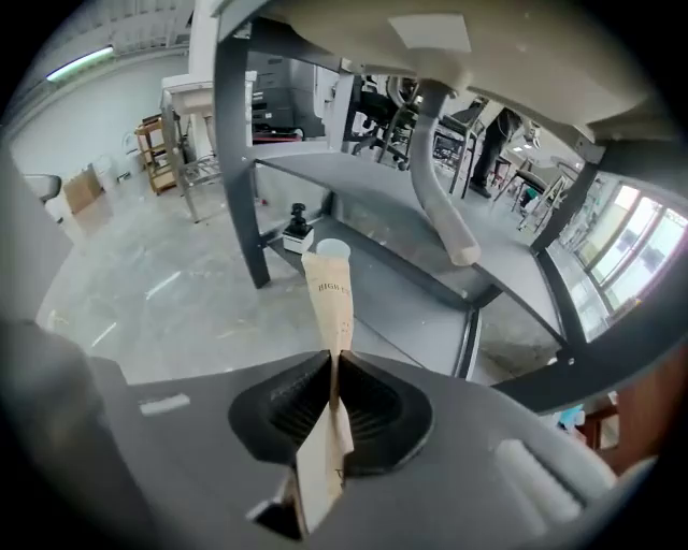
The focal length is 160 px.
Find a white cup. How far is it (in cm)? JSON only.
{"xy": [328, 247], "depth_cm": 38.4}
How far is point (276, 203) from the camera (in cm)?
88.9
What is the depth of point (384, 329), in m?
0.366
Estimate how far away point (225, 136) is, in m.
0.220
